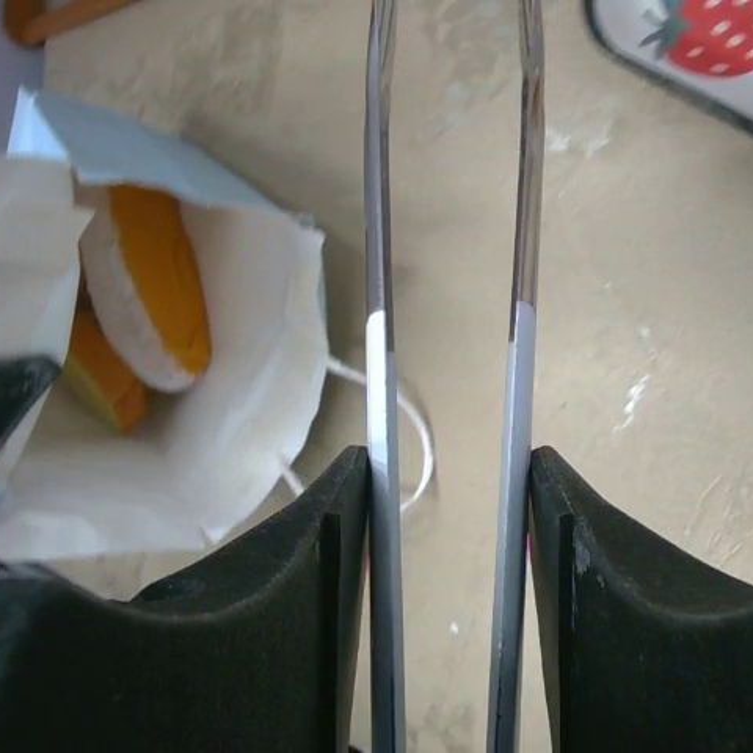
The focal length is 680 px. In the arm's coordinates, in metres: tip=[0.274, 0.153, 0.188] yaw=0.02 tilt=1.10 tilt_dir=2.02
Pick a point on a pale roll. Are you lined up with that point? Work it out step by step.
Pale roll: at (149, 283)
Going straight down, the gripper lands at: (716, 440)
Gap right in the picture ~ -0.324 m
Gap up in the picture ~ 0.097 m
Picture right, in the arm's axes = (cos(yaw), sin(yaw)) = (cos(0.02), sin(0.02)) = (1.000, 0.020)
Picture up, in the arm's axes = (-sin(yaw), cos(yaw)) = (-0.020, 1.000)
Move = gap right * picture right + gap up * picture up = -0.324 * (1.000, 0.020) + 0.097 * (-0.020, 1.000) = (-0.326, 0.091) m
Target = tip + move = (0.274, 0.153) + (-0.326, 0.091) = (-0.052, 0.244) m
Length of the move = sqrt((-0.326)**2 + 0.091**2) = 0.338 m
Lined up (within 0.02 m)? 0.338 >= 0.02, so no
